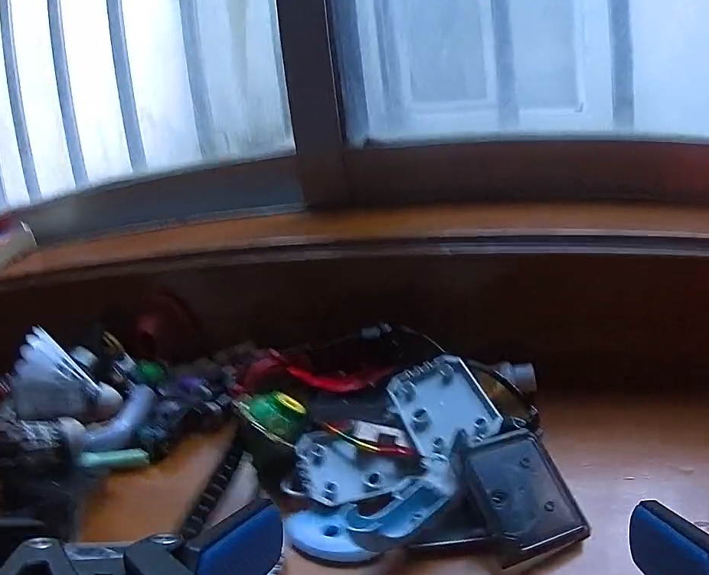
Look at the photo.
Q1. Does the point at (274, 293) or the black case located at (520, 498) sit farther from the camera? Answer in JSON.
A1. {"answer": "point at (274, 293)"}

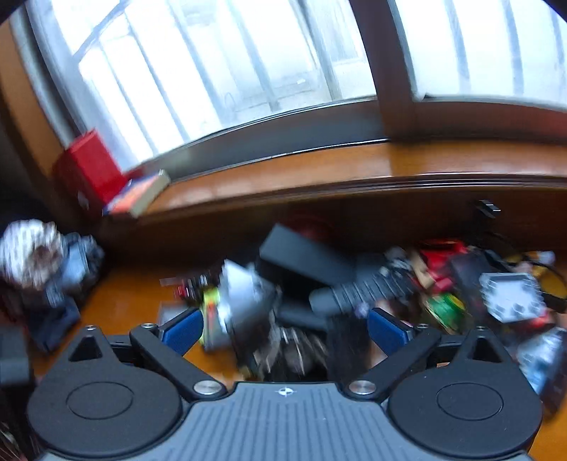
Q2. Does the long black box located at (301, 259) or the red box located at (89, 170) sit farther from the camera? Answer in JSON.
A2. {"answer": "red box"}

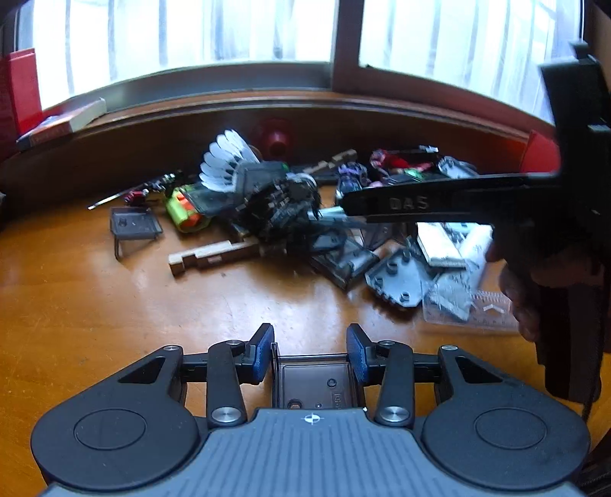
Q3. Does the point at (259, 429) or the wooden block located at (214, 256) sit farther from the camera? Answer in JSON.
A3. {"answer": "wooden block located at (214, 256)"}

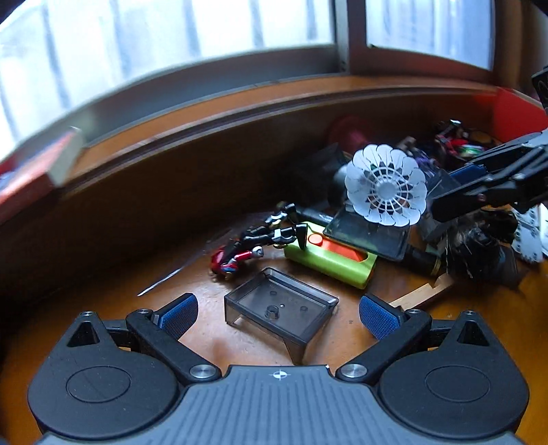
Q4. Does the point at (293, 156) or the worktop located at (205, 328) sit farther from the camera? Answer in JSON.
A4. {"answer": "point at (293, 156)"}

